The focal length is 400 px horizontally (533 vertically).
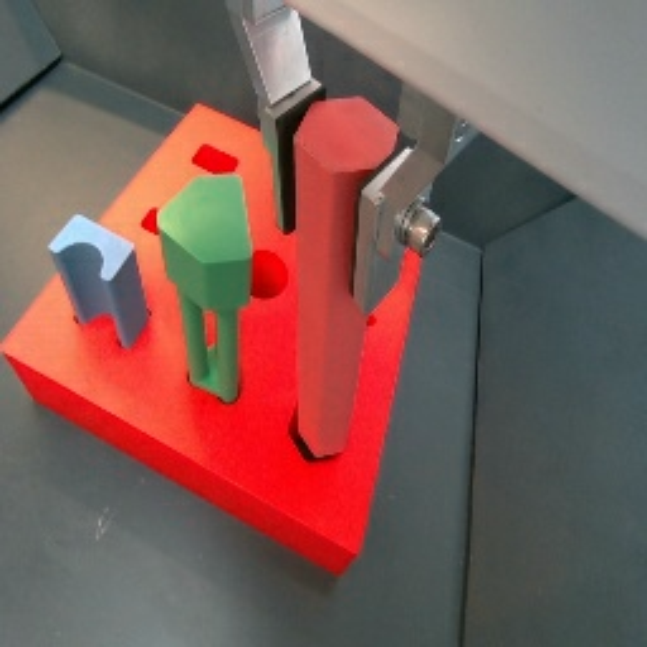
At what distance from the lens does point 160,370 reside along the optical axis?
242 millimetres

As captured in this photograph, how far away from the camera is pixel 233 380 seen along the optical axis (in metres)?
0.228

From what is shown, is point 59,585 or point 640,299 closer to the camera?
point 59,585

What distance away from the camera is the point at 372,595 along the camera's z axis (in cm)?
25.2

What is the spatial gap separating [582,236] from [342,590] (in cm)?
29.6

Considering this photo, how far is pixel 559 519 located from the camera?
0.243 metres

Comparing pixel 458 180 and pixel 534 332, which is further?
pixel 458 180

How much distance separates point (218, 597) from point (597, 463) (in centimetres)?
24.3

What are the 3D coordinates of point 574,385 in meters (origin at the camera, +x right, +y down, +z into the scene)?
(0.185, 0.033, 0.279)

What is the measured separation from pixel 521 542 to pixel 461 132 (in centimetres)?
22.6

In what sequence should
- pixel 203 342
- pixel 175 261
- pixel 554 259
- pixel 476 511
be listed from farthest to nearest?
pixel 554 259, pixel 476 511, pixel 203 342, pixel 175 261

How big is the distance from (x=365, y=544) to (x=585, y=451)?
0.493 ft

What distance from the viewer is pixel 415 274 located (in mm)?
315

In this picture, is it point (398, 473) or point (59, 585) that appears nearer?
point (59, 585)

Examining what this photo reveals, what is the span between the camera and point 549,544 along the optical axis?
239 mm

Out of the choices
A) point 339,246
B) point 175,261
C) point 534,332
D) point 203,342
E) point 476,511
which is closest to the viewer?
point 339,246

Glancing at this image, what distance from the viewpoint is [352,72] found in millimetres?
374

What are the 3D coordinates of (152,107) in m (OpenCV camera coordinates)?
(-0.180, -0.178, 0.431)

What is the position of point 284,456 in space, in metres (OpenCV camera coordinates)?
(-0.019, 0.058, 0.231)

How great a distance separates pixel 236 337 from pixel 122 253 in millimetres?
74

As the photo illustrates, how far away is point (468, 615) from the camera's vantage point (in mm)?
248

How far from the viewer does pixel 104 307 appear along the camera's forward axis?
24.8cm

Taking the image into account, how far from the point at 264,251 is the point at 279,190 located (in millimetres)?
153
